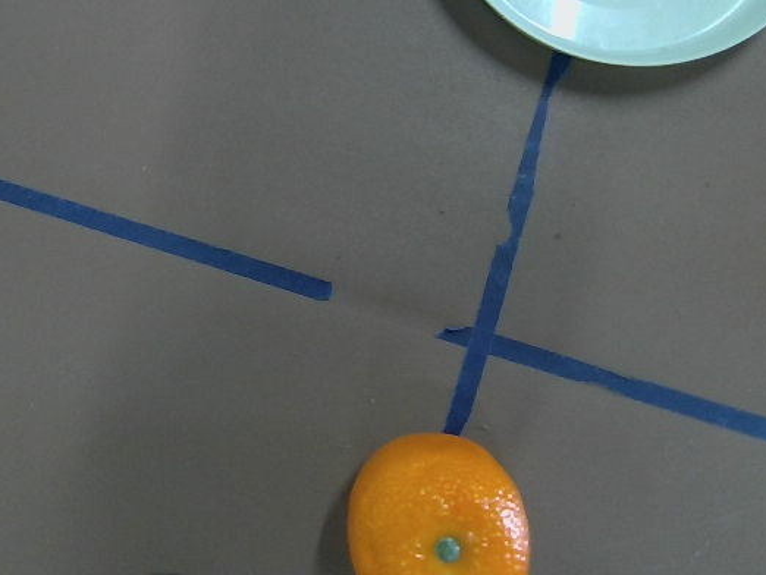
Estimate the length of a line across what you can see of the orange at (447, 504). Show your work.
Physical size ≈ 6.5 cm
Opposite edges: (349, 504), (521, 504)
Apparent size = 521 − 349 = 172 px
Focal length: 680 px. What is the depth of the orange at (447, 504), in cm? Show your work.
Depth = focal length × physical size ÷ apparent size = 680 × 6.5 ÷ 172 = 25.7 cm
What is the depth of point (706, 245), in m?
0.301
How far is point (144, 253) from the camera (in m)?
0.304
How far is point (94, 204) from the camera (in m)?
0.307
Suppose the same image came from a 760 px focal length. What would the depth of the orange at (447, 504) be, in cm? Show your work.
Depth = focal length × physical size ÷ apparent size = 760 × 6.5 ÷ 172 = 28.7 cm
